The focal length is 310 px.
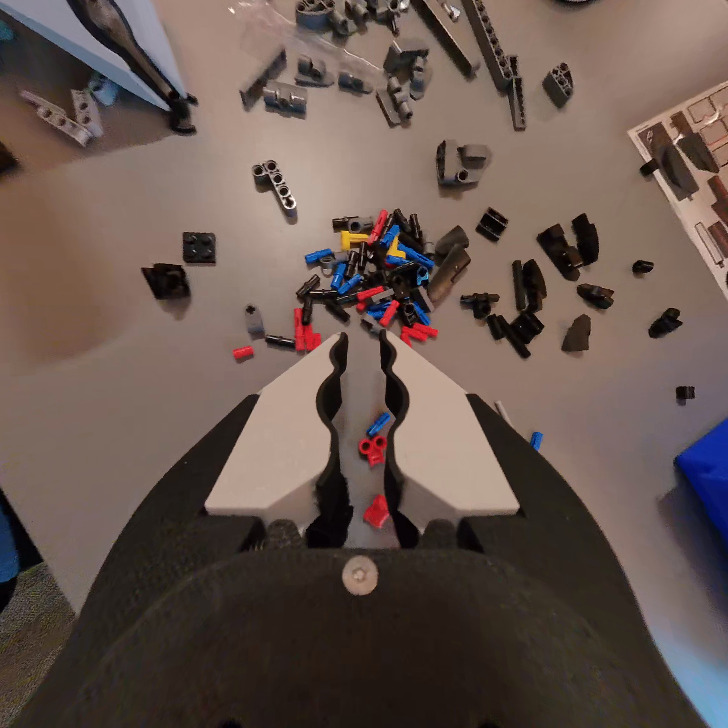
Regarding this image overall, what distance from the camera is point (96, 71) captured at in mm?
165

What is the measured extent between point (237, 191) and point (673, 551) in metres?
0.346

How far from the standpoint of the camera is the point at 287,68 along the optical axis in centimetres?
18.8

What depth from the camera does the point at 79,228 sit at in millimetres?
164

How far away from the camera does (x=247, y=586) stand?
4.8 cm

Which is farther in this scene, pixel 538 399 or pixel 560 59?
pixel 560 59

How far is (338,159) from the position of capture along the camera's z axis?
0.187 m

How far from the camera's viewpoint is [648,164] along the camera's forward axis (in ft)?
0.689

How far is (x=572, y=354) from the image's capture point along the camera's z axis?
0.643 feet

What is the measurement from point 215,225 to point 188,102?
0.075m

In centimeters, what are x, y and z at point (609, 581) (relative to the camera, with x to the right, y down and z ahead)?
(4.2, 3.7, 5.2)

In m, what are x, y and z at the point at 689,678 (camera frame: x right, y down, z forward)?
(0.198, 0.192, 0.186)

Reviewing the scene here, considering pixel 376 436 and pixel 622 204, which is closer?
pixel 376 436

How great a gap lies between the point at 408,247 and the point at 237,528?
171mm

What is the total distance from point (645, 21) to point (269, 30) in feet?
0.904

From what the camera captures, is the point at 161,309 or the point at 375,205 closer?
the point at 161,309

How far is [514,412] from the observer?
187 millimetres

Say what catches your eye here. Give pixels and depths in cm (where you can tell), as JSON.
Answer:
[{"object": "grey table", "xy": [512, 413]}, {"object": "blue pin", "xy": [378, 423], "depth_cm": 17.1}, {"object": "sticker sheet", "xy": [693, 165], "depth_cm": 22.1}]
